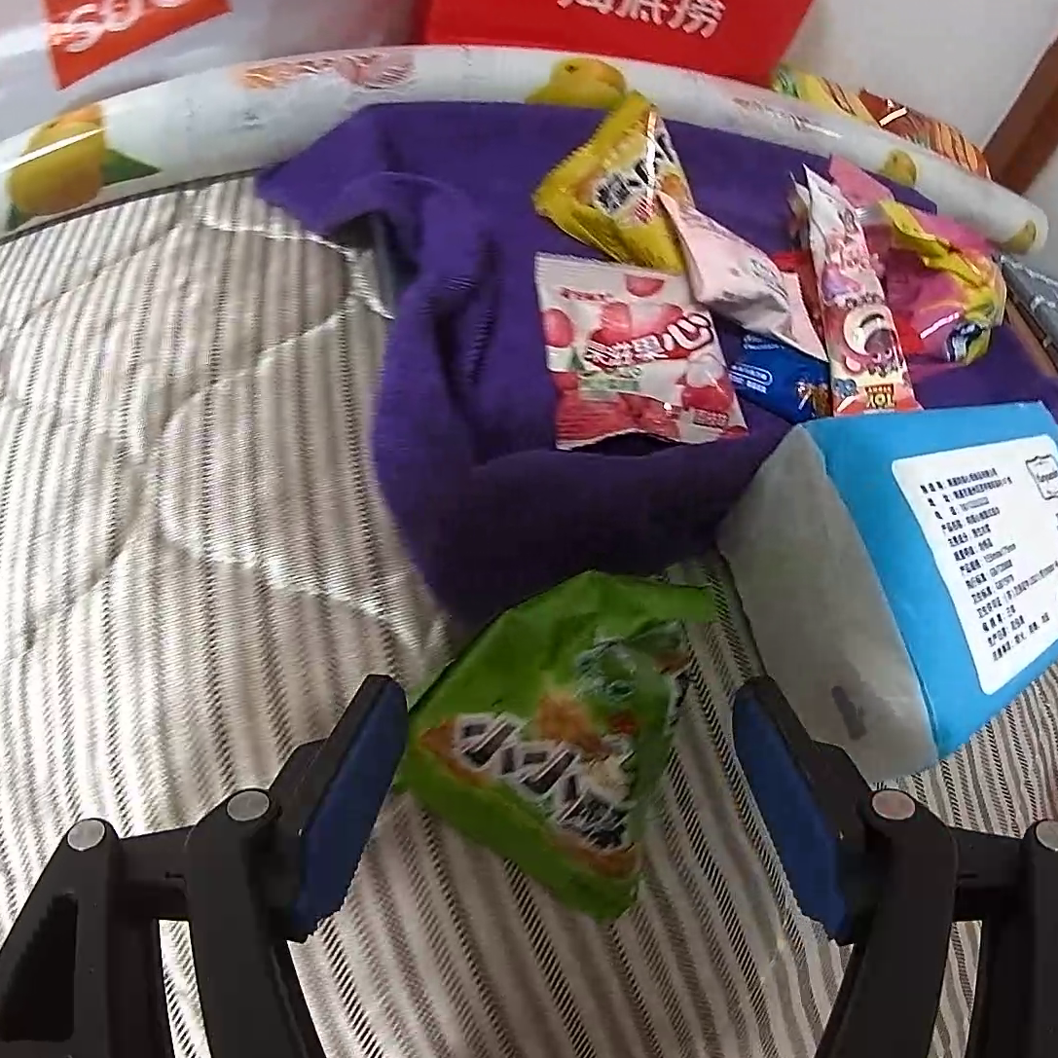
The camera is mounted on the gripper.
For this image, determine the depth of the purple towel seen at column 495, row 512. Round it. I'd say 13 cm.
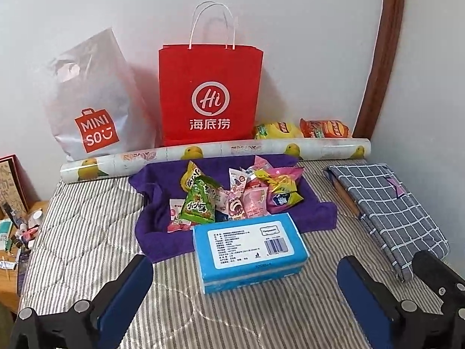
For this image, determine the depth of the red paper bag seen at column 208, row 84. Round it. I'd say 46 cm.
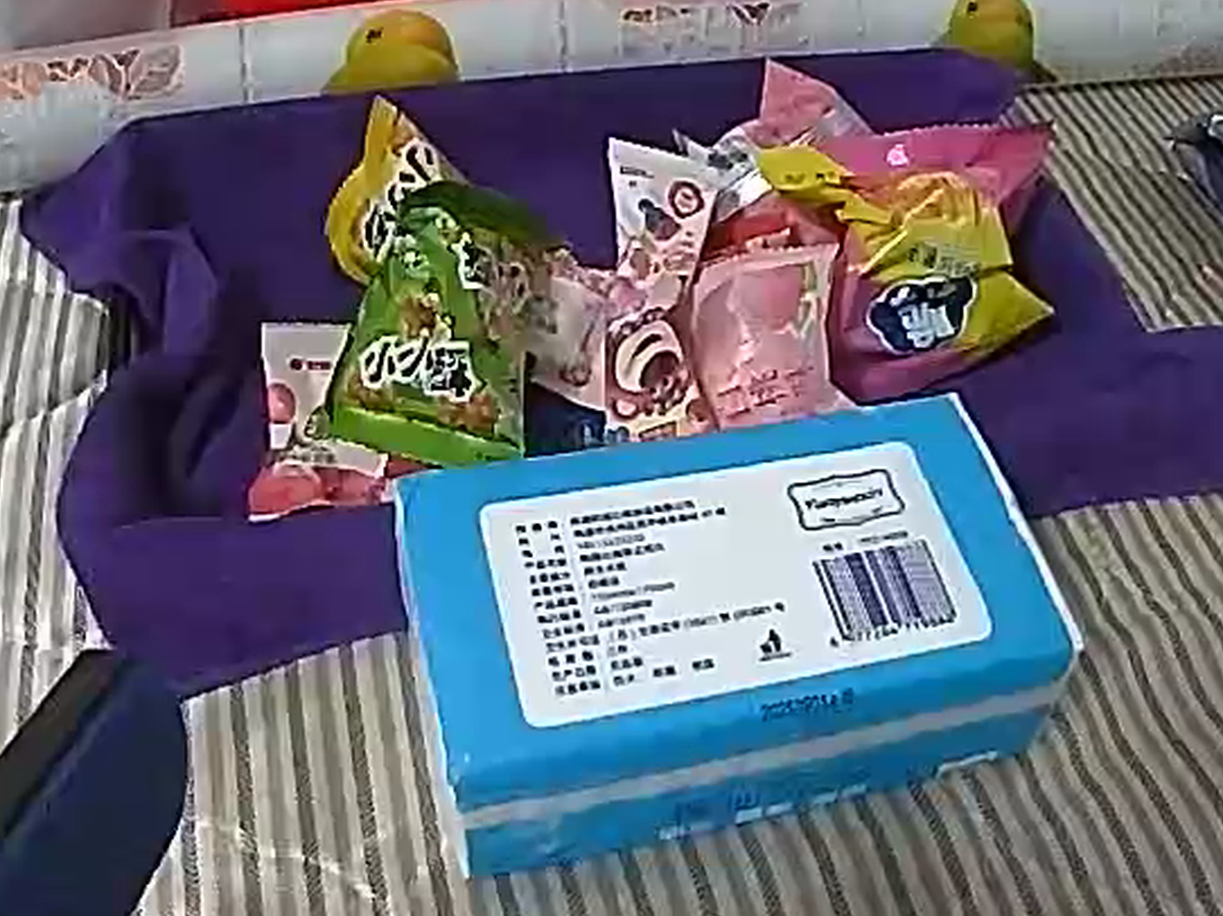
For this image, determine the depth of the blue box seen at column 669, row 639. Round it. I'd say 31 cm.
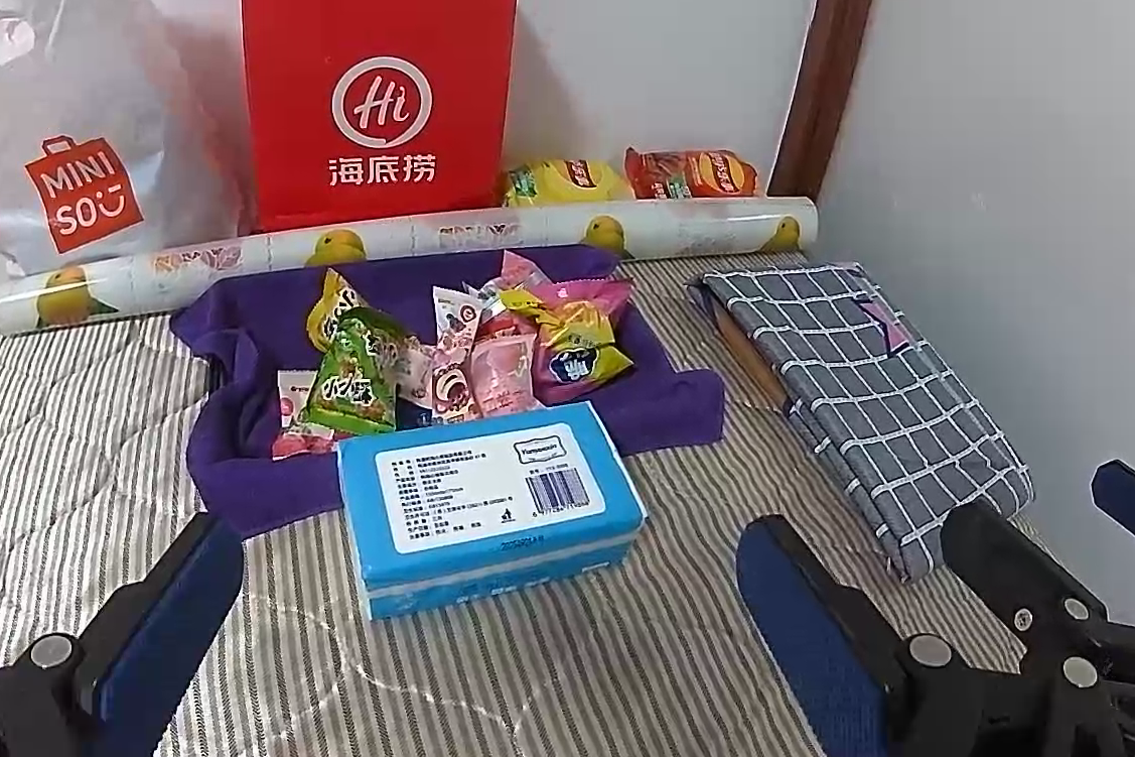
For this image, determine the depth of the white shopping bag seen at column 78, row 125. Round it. I'd say 38 cm.
